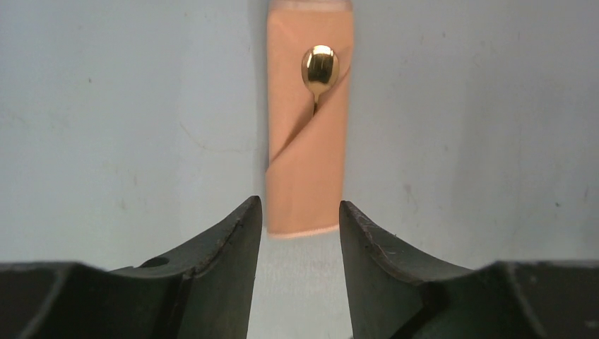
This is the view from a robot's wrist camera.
The lateral offset of the spoon from the gripper fingertips is 23 millimeters to the right.
Along the gripper's pointing direction, the spoon lies ahead of the fingertips by 206 millimeters.
